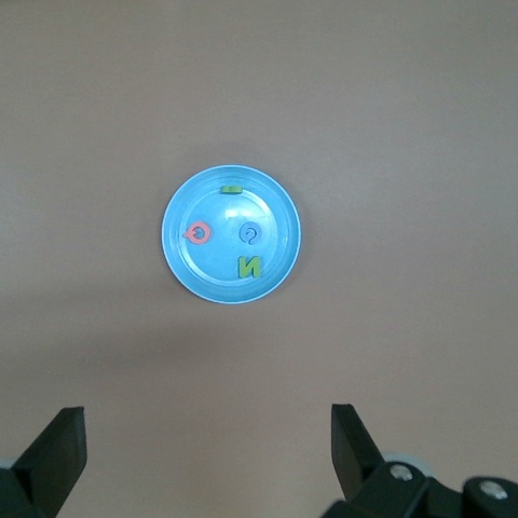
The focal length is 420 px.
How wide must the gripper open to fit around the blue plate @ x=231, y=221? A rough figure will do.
About 20 cm
